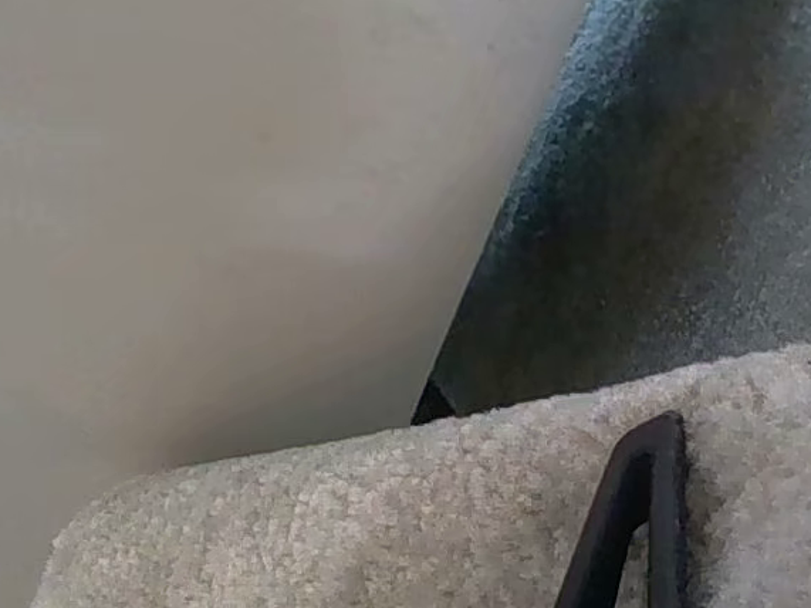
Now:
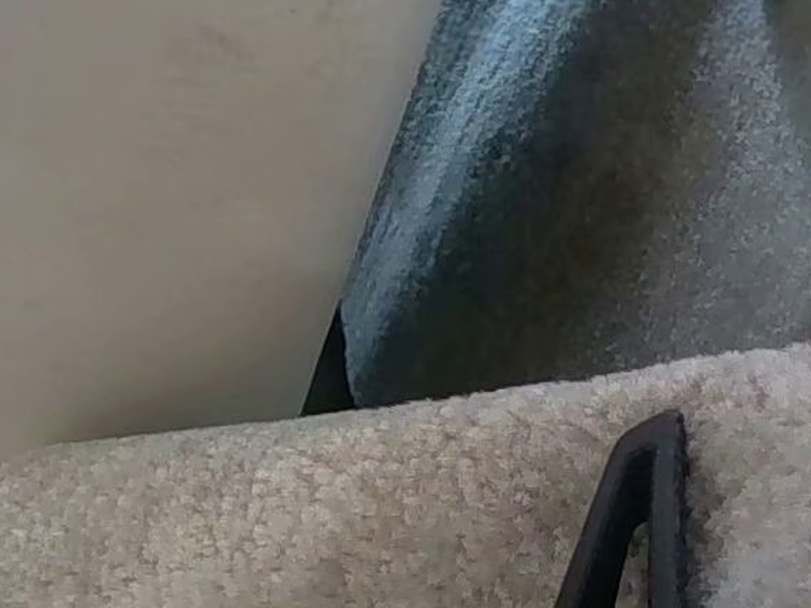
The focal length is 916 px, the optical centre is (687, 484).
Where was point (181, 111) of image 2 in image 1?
[375, 83]
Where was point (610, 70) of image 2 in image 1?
[696, 36]
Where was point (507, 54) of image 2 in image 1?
[590, 23]
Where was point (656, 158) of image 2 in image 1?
[745, 122]
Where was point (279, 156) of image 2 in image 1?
[450, 124]
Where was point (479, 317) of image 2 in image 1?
[560, 280]
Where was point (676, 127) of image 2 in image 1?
[766, 91]
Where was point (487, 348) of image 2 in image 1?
[569, 310]
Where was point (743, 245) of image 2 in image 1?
out of view
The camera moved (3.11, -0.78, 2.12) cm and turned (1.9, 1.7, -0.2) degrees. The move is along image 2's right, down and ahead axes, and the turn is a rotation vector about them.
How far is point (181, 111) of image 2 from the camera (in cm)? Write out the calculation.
Match in image 1: (375, 83)
Lens distortion: small
With the camera's turn undone = (375, 83) rotated by (-1.9, -1.7, 0.2) degrees = (350, 114)
Shift in x = 350 - 181 = 169 px
Pixels from centre = 350 - 687 = -337 px
Depth = (focal length * move right - pixels from centre * move ahead) / shift = (916 * 3.11 - (-337) * 2.12) / 169 = (2848.76 - (-714.44)) / 169 = 3563.2 / 169 = 21.1 cm
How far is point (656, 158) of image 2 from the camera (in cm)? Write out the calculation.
Match in image 1: (745, 122)
Lens distortion: small
With the camera's turn undone = (745, 122) rotated by (-1.9, -1.7, 0.2) degrees = (718, 157)
Shift in x = 718 - 656 = 62 px
Pixels from centre = 718 - 687 = 31 px
Depth = (focal length * move right - pixels from centre * move ahead) / shift = (916 * 3.11 - 31 * 2.12) / 62 = (2848.76 - 65.72) / 62 = 2783.04 / 62 = 44.9 cm
